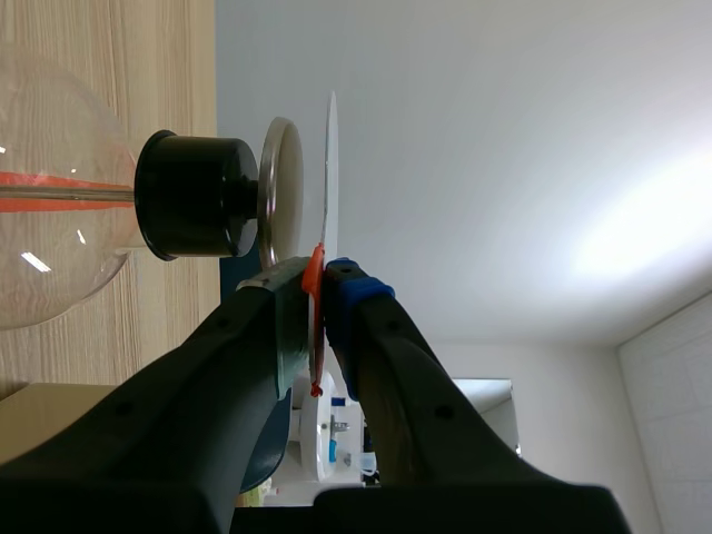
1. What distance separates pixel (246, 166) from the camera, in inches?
about 5.1 inches
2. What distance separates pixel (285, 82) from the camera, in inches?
about 43.4 inches
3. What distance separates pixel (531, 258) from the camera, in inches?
about 73.3 inches
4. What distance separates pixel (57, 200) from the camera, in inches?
about 4.7 inches
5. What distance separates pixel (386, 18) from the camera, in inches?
about 37.7 inches
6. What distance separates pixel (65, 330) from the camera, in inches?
about 10.2 inches
